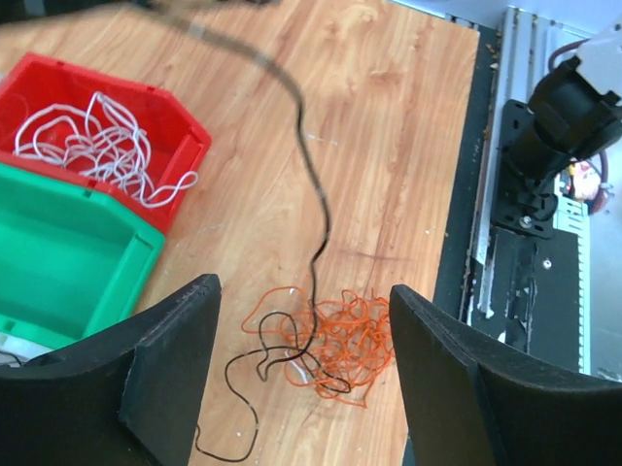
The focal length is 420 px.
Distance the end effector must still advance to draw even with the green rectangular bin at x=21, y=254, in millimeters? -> 147 mm from the fingertips.
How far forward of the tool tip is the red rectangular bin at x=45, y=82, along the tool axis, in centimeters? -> Around 28.5 cm forward.
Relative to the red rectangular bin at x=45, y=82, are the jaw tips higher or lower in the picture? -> In the picture, the jaw tips appear lower than the red rectangular bin at x=45, y=82.
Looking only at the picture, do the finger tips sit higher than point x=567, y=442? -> Yes.
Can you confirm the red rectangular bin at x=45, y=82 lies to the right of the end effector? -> No.
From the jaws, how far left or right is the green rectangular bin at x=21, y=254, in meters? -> 0.264 m to the left.
